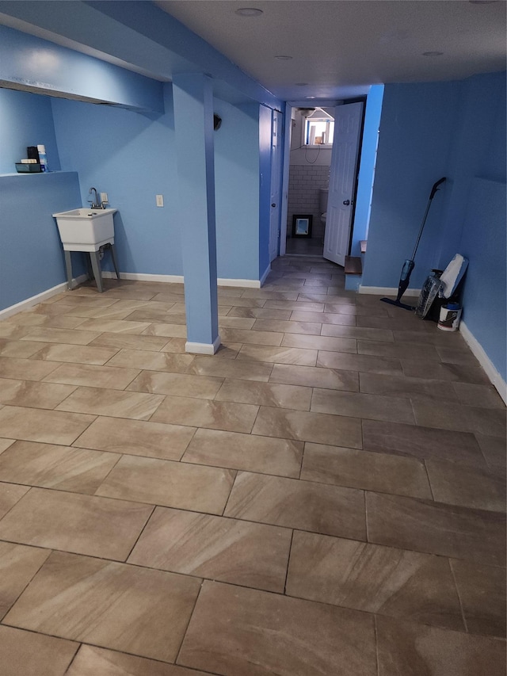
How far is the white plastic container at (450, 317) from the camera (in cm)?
420.7
